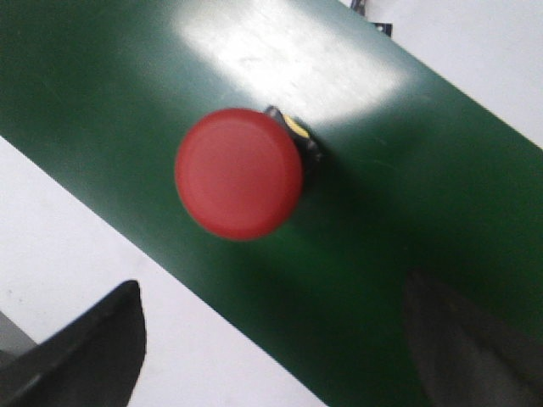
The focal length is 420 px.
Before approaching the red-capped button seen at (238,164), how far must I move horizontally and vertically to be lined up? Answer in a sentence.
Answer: Getting the TCP in line with the red-capped button seen at (238,164) takes 0.01 meters left and 0.04 meters up.
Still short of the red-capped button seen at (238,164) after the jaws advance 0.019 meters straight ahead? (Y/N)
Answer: N
